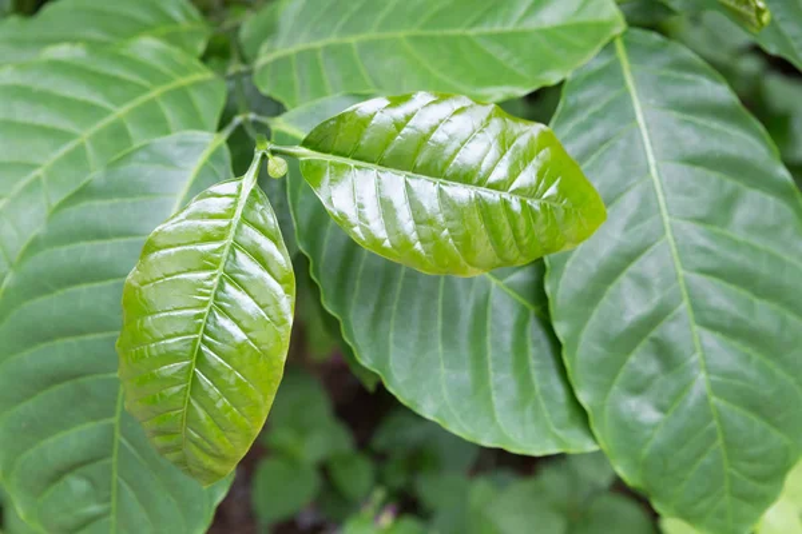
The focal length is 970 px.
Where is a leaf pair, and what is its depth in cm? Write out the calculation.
Position in the image: (382, 204)
Endpoints: (122, 377), (547, 128)
Size in pixels = sqrt((547 - 122)^2 + (377 - 128)^2) = 493 px
Actual size: about 14.3 cm
Distance = focal length * actual size / size in pixels = 970 * 14.3 / 493 = 28.1 cm
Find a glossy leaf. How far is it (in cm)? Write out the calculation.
Position in the image: (447, 333)
Endpoints: (281, 122), (594, 447)
Size in pixels = sqrt((594 - 281)^2 + (447 - 122)^2) = 451 px
Actual size: about 15.7 cm
Distance = focal length * actual size / size in pixels = 970 * 15.7 / 451 = 33.8 cm
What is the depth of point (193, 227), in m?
0.281
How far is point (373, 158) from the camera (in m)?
0.287
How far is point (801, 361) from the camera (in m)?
0.332
